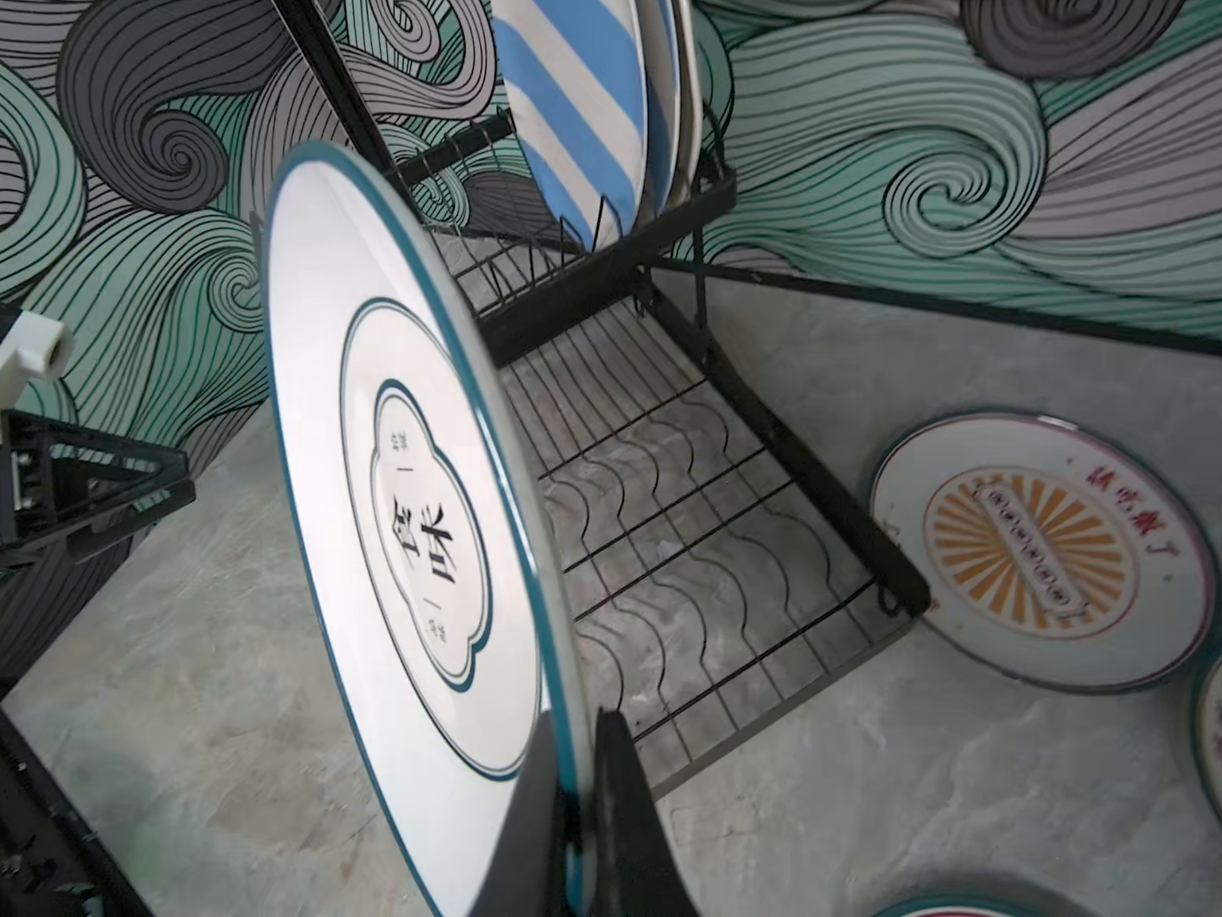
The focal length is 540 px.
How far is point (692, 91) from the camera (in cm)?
25.7
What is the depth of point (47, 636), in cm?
60.1
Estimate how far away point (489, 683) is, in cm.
15.2
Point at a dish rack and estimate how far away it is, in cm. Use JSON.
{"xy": [739, 584], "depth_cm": 41.6}
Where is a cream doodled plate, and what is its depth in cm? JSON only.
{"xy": [1057, 547], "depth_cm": 37.9}
